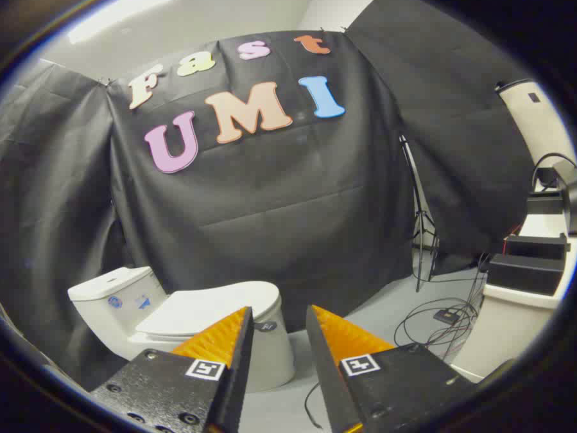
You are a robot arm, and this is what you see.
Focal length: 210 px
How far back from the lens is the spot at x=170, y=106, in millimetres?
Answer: That's 816 mm.
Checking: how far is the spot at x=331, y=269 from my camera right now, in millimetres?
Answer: About 903 mm.
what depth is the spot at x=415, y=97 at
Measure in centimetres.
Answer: 74.1 cm from the camera.
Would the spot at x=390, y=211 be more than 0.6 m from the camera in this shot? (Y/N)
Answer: Y
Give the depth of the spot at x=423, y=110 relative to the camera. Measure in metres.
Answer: The camera is 0.741 m from the spot at x=423, y=110.
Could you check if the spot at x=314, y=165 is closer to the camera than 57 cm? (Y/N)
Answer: N
